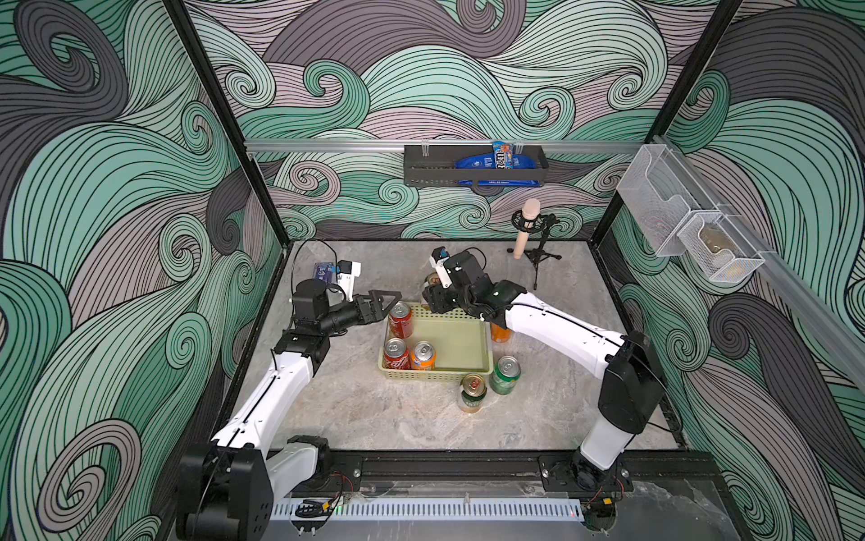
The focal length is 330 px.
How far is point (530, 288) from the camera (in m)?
1.10
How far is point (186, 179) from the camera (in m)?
0.77
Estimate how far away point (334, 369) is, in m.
0.92
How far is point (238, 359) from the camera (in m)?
0.97
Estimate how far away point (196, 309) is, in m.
0.80
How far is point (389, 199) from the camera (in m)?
1.15
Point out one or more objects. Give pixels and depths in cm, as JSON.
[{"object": "green gold-top can front", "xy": [474, 387], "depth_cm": 77.1}, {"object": "red cola can", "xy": [396, 350], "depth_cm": 83.0}, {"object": "green soda can", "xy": [505, 379], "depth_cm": 79.7}, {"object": "beige microphone", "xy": [532, 207], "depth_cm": 91.7}, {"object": "blue snack bag", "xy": [522, 161], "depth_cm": 93.9}, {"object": "black microphone tripod stand", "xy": [538, 228], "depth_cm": 94.9}]
